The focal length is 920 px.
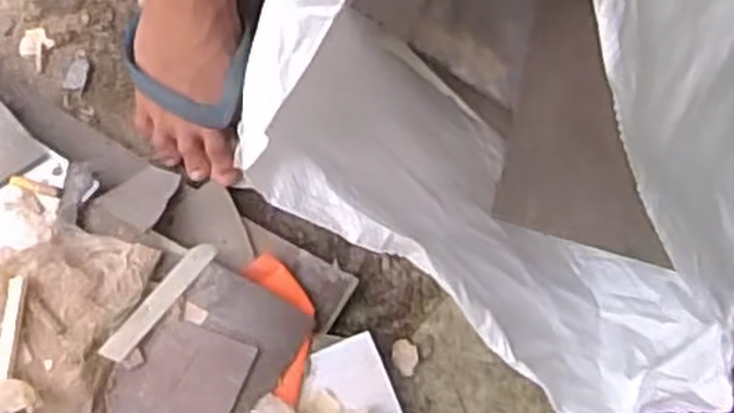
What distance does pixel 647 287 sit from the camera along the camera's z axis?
0.67 metres

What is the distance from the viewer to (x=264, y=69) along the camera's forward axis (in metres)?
0.47

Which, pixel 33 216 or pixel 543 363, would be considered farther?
pixel 33 216

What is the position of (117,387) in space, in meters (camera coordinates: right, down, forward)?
(-0.172, 0.124, 0.626)

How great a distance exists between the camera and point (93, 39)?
0.79 m

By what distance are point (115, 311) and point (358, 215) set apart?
21.1 centimetres

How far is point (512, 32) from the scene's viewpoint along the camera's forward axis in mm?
668

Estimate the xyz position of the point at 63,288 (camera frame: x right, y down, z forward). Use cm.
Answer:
(-21.1, 5.8, 63.4)

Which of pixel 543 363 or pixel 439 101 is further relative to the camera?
pixel 439 101

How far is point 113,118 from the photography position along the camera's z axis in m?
0.76

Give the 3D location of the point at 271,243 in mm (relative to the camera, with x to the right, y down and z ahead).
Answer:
(-73, 28, 693)

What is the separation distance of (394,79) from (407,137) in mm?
44

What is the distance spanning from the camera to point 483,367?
66.0cm

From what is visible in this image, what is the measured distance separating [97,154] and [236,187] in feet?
0.40

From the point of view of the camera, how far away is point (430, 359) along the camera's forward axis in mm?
663

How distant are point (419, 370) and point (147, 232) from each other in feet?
0.73

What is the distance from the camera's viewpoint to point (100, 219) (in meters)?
0.68

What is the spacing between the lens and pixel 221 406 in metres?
0.62

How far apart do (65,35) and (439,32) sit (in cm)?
33.7

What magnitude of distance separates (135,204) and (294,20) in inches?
11.70
